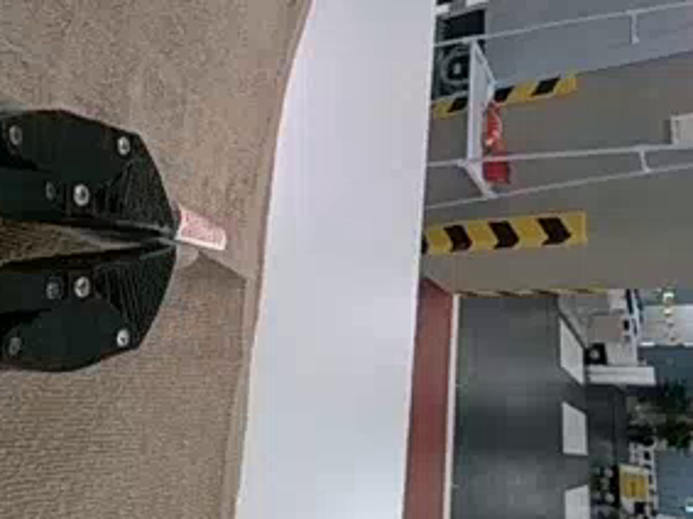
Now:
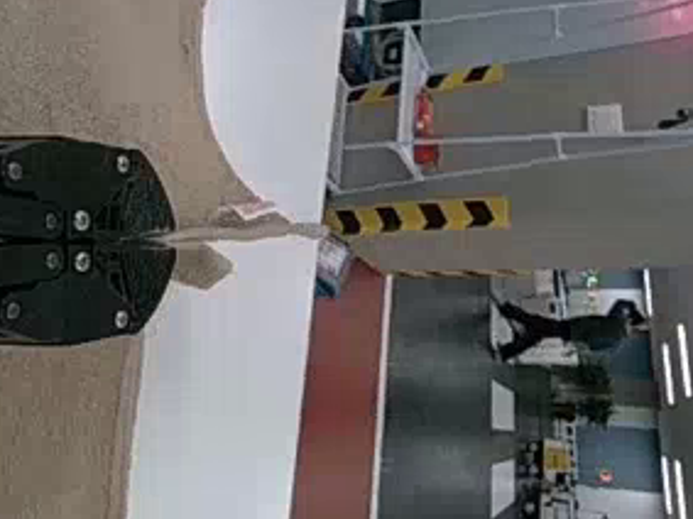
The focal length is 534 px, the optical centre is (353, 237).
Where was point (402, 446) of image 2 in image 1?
[473, 470]
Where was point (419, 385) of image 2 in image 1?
[488, 406]
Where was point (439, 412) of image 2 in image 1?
[509, 435]
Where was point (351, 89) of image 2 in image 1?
hidden
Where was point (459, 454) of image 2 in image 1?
[530, 478]
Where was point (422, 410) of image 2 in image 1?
[492, 431]
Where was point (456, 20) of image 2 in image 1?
[524, 32]
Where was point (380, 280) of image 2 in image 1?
[448, 300]
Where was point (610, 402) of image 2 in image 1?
[692, 426]
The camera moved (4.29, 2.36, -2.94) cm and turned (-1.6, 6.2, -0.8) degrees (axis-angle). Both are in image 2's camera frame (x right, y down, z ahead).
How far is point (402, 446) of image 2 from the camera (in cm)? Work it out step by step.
Match in image 1: (473, 470)
Lens distortion: small
Without the rotation = (473, 470) rotated by (1.6, -6.2, 0.8) degrees = (409, 450)
Disparity in x = 409 - 402 = 7 px, too small to triangulate
Estimated depth ~ 331.7 cm
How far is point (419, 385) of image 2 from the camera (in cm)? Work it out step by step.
Match in image 1: (488, 406)
Lens distortion: small
Without the rotation = (488, 406) rotated by (1.6, -6.2, 0.8) degrees = (425, 388)
Disparity in x = 425 - 419 = 6 px, too small to triangulate
Estimated depth ~ 370.0 cm
